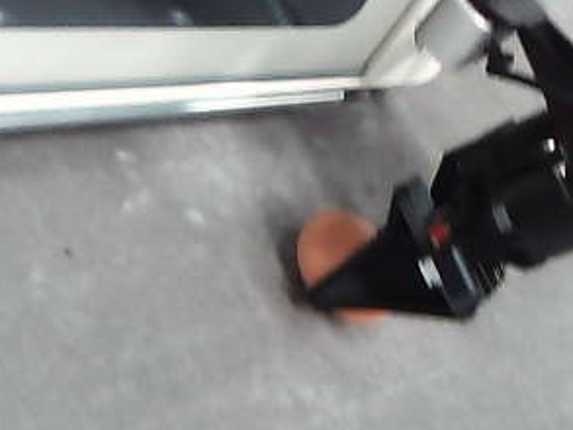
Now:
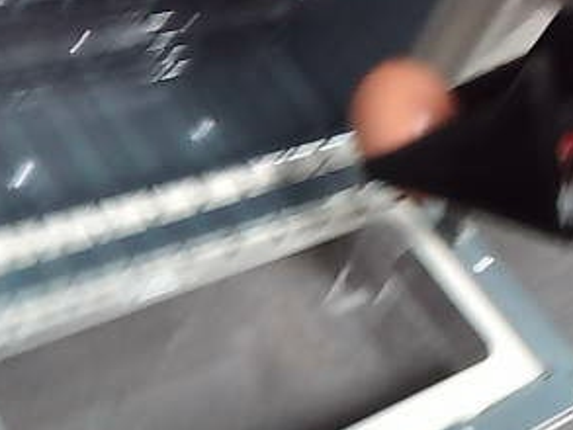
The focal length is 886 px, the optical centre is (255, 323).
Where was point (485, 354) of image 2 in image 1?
hidden
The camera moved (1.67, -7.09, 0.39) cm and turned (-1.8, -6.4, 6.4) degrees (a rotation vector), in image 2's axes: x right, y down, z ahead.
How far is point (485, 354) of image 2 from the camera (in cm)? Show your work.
In image 1: hidden, so can't triangulate
Depth by eye ~ 45.8 cm
